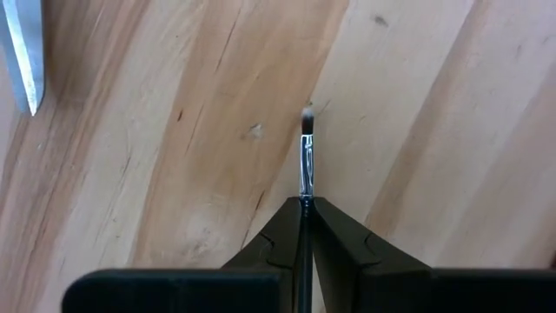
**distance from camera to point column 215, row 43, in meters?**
0.083 meters from the camera.

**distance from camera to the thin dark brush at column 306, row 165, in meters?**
0.101 meters from the camera.

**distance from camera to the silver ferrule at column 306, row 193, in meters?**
0.104 meters from the camera.

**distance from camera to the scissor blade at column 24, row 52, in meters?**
0.072 meters from the camera.

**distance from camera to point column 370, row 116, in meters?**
0.099 meters from the camera.

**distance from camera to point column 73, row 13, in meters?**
0.075 meters from the camera.

